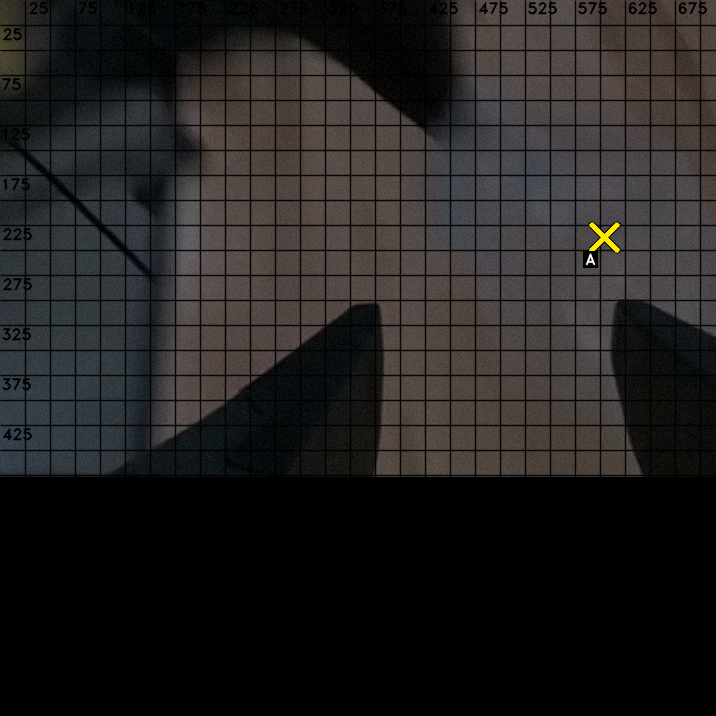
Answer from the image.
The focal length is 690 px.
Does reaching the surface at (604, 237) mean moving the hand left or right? Right
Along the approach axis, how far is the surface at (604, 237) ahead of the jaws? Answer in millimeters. Around 191 mm
